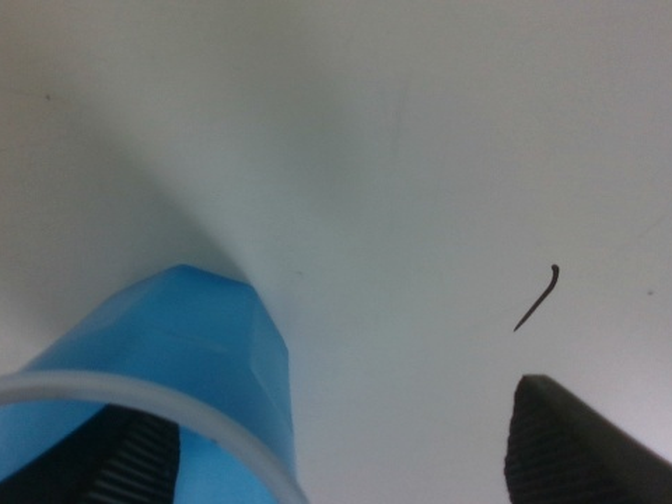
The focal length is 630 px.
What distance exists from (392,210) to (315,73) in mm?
40

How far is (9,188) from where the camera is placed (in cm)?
16.2

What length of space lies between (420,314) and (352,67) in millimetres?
68

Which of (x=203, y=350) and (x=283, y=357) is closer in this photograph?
(x=203, y=350)

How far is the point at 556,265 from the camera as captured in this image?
0.170 m

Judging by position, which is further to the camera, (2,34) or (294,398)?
(294,398)

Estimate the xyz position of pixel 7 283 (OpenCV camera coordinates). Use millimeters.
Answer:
(-90, 9, 170)

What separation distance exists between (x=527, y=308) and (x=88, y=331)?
0.115 meters

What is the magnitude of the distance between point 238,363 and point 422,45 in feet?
0.288

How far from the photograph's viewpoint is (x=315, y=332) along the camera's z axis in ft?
0.576

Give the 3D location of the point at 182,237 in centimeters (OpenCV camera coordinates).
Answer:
(-4.1, -0.4, 16.7)

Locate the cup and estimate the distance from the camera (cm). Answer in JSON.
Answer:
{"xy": [177, 364], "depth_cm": 13.7}

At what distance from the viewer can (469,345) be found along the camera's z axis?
17.7cm

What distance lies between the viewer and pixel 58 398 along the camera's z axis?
0.459ft

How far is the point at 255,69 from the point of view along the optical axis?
154mm

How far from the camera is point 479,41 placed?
0.152m

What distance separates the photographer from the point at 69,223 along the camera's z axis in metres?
0.165

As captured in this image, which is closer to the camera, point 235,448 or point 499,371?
point 235,448
